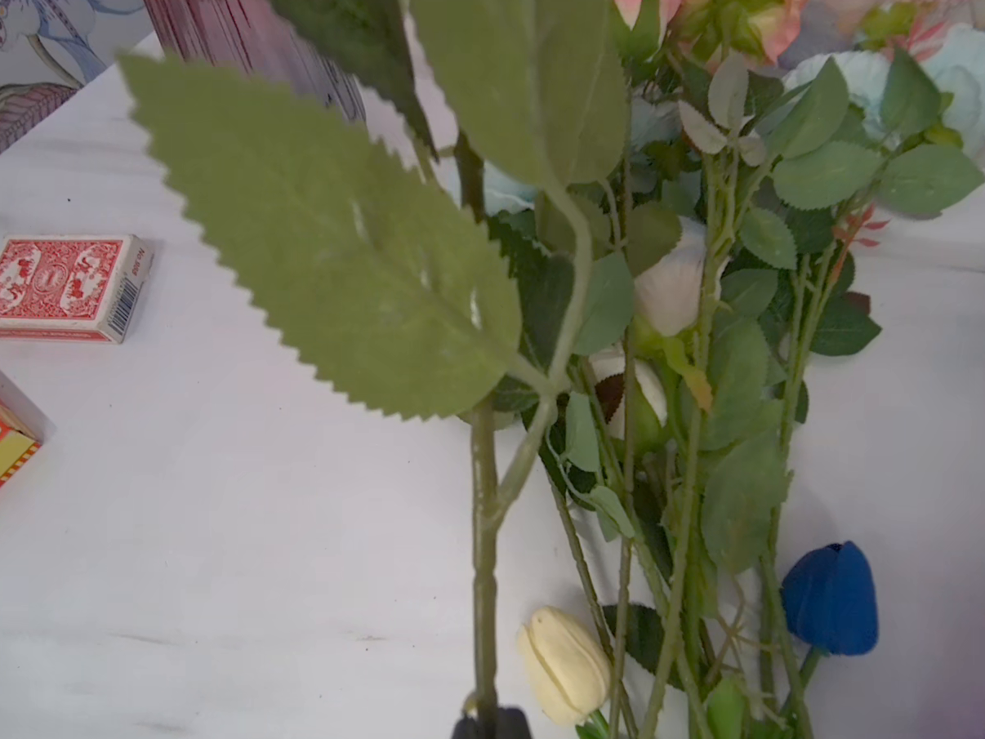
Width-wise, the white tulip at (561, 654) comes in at 32 mm.
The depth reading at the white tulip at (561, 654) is 225 mm.
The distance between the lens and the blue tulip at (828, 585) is 223 mm.
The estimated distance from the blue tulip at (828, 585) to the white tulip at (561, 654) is 112 mm.
